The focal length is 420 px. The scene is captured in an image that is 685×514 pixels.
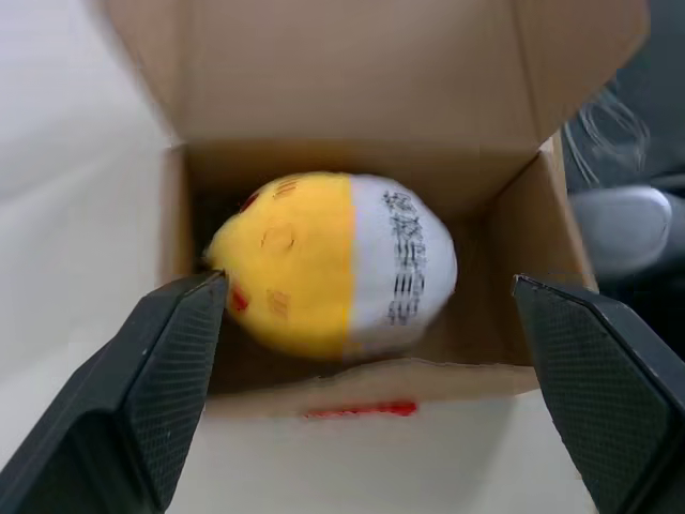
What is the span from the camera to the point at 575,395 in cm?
7.7

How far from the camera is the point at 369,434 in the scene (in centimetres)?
17.2

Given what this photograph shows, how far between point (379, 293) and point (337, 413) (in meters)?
0.058

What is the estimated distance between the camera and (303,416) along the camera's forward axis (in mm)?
169

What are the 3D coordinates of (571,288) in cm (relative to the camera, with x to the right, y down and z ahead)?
(4.5, 0.6, 8.3)

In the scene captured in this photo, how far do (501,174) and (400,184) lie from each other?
0.047m

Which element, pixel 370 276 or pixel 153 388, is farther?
pixel 370 276

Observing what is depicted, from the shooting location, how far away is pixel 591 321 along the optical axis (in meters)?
0.071

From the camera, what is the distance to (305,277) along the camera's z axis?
5.76 inches

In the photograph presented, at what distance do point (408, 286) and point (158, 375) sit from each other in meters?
0.105

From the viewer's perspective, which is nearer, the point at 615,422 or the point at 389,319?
the point at 615,422

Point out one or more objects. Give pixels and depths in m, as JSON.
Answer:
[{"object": "red tape", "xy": [399, 408], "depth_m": 0.177}]

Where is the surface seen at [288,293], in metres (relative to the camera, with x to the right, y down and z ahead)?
(-0.019, 0.012, 0.147)

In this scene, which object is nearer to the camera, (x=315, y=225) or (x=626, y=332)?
(x=626, y=332)

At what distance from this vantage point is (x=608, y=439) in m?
0.067

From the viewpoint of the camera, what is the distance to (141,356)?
0.062m

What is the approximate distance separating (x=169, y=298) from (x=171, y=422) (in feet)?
0.070

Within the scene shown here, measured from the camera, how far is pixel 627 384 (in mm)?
64
